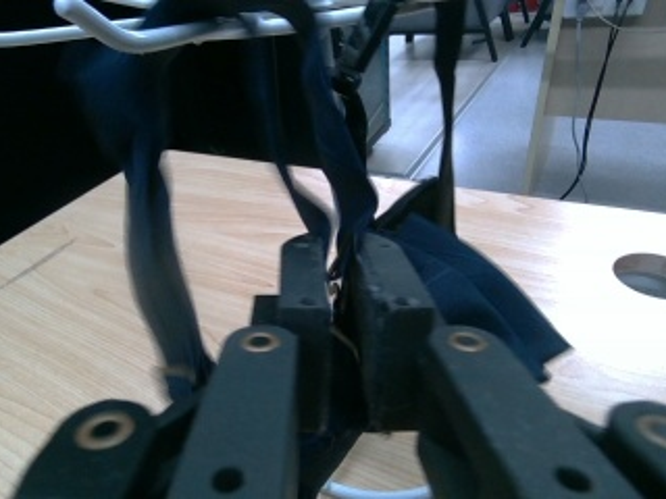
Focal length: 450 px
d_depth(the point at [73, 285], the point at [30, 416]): 10.4 cm
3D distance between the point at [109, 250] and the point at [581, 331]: 38.4 cm
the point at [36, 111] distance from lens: 89.6 cm
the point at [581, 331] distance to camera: 28.7 cm
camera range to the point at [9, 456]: 24.5 cm
